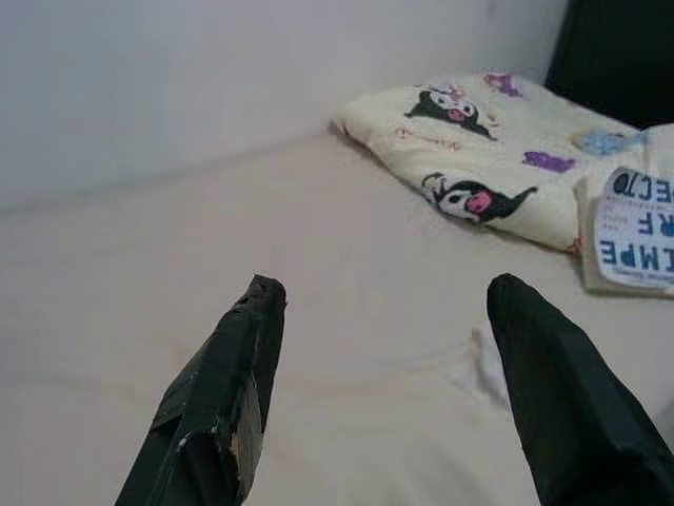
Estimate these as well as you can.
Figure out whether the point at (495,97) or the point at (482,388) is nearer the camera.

Pretty sure it's the point at (482,388).

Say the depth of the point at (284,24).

It's about 86.7cm away.

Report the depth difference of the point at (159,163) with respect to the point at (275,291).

It's 78.2cm farther away.

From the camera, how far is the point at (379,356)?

Looks like 57.2cm.

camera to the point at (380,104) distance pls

About 101.9cm from the camera.

